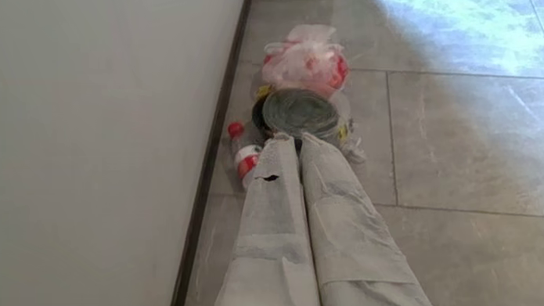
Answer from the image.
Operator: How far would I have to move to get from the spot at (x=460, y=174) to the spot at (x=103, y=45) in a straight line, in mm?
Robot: About 773 millimeters, straight-line.
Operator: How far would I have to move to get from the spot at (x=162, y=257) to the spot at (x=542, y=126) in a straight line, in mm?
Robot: About 856 millimeters, straight-line.
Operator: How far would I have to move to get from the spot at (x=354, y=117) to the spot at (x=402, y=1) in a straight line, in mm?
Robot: About 512 millimeters, straight-line.
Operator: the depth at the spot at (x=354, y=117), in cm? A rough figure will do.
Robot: The depth is 115 centimeters.
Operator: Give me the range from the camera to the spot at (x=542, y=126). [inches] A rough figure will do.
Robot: It's 44 inches away.
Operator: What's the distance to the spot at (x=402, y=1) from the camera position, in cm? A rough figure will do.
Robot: That's 148 centimeters.
